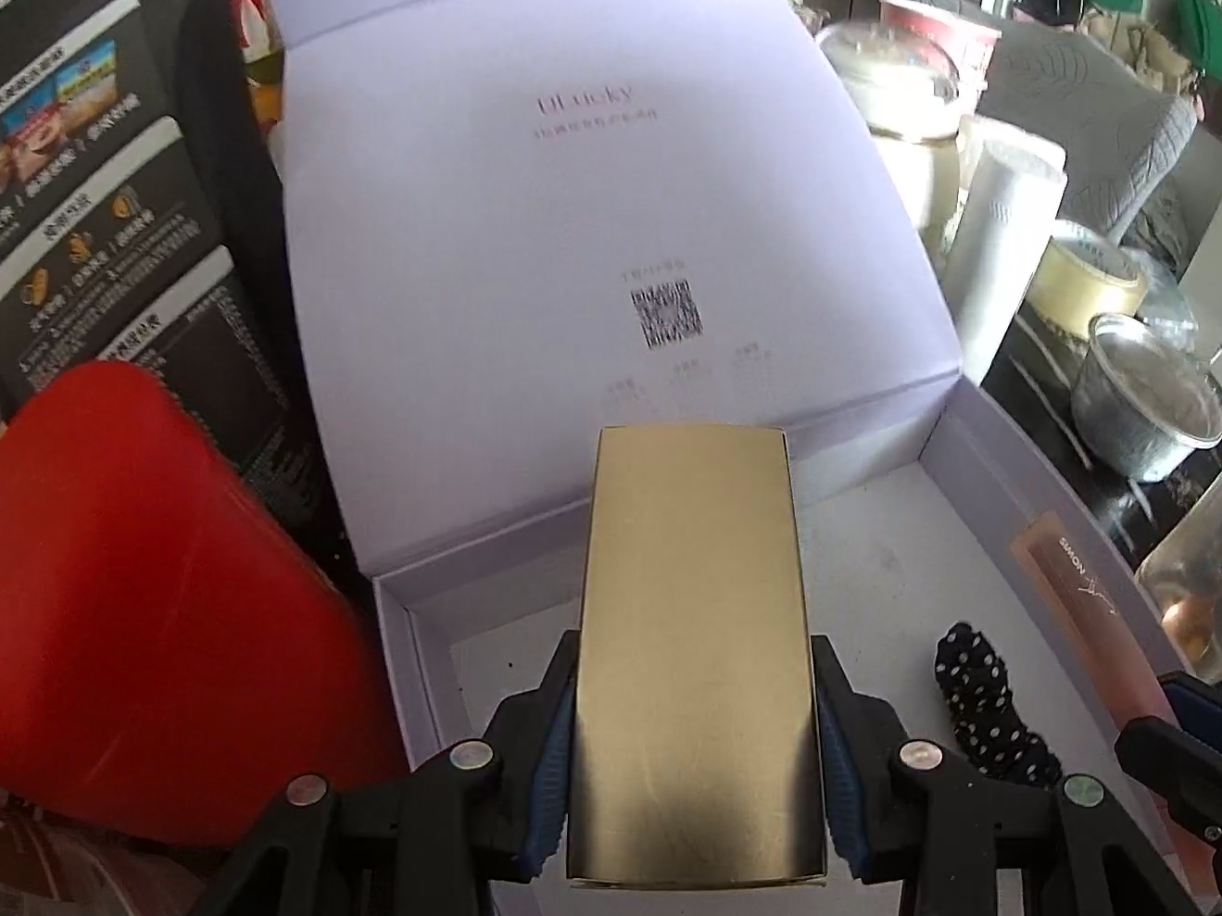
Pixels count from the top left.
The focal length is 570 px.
Q1. If the photo were flipped vertically, which side would the open lavender gift box at <878, 447> be on, left or right?
A1. right

Q2. To hold on to the part of the open lavender gift box at <878, 447> with a single half-width crop, which side should I cut away, right or left?
A2. left

